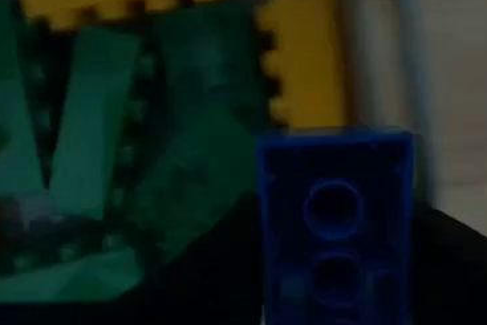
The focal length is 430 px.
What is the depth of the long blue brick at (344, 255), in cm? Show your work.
Actual span ~ 3.0 cm
Opposite edges: (264, 255), (409, 255)
Apparent span = 409 - 264 = 145 px
Distance = focal length * actual span / apparent span = 430 * 3.0 / 145 = 8.9 cm
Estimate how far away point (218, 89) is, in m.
0.14
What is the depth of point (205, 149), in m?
0.14
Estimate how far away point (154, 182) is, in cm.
14.6
